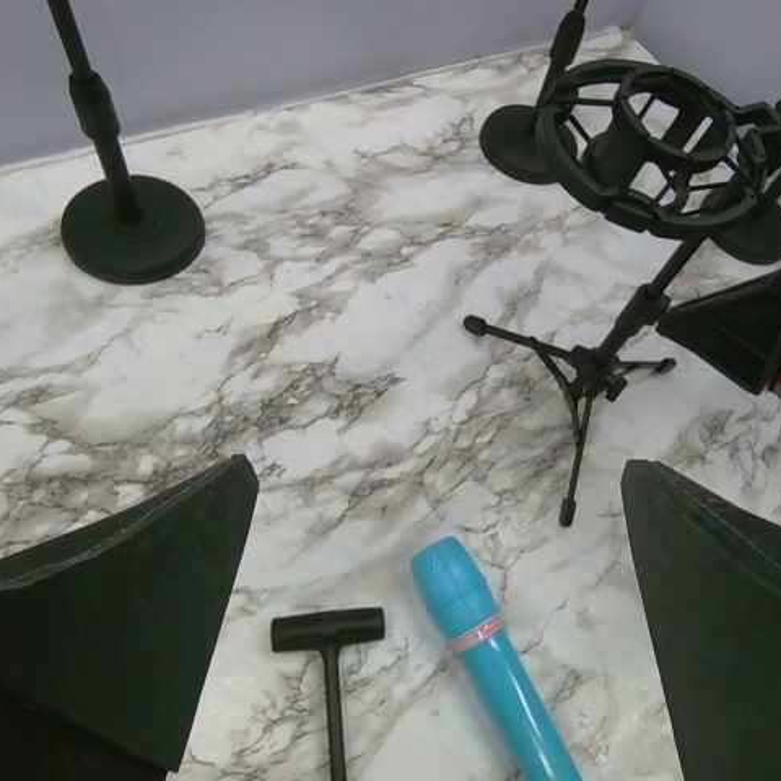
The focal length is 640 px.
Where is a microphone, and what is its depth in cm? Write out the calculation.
Pixel: (449, 578)
Edge pixels: (474, 679), (518, 655)
Size in pixels = √((518 − 474)² + (679 − 655)²) = 50 px
Actual size ≈ 3.2 cm
Depth = focal length × actual size ÷ size in pixels = 640 × 3.2 ÷ 50 = 41.0 cm
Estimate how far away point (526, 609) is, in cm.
46.3
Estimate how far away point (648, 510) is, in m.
0.13
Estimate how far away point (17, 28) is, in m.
0.47
